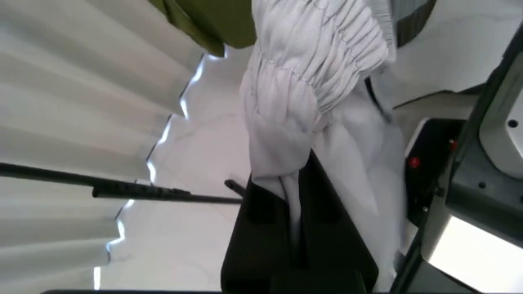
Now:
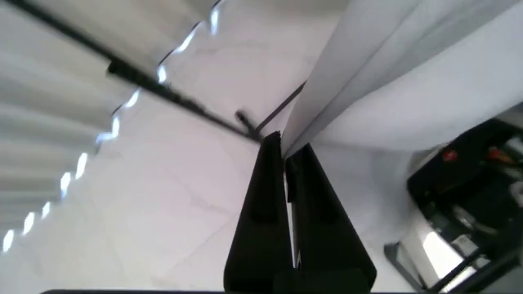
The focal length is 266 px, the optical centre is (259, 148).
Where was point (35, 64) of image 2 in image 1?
[36, 199]
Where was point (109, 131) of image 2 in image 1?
[117, 235]
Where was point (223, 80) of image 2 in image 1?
[206, 156]
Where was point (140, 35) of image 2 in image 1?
[123, 142]
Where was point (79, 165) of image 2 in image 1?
[95, 279]
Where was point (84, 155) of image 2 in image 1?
[97, 269]
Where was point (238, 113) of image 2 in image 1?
[226, 183]
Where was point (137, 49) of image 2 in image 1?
[124, 154]
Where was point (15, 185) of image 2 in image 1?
out of view
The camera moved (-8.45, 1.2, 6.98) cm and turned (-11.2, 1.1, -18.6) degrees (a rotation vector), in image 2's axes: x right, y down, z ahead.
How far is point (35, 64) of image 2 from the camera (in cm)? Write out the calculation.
Same point in image 1: (36, 199)
Lens distortion: small
Without the rotation = (36, 199) rotated by (11.2, -1.1, 18.6) degrees = (29, 72)
Disparity in y = 72 - 64 = 8 px, too small to triangulate
Estimated depth ≈ 104.2 cm
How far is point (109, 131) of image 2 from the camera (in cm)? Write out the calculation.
Same point in image 1: (117, 235)
Lens distortion: small
Without the rotation = (117, 235) rotated by (11.2, -1.1, 18.6) degrees = (102, 133)
Disparity in x = 102 - 109 = -7 px, too small to triangulate
Estimated depth ≈ 145.1 cm
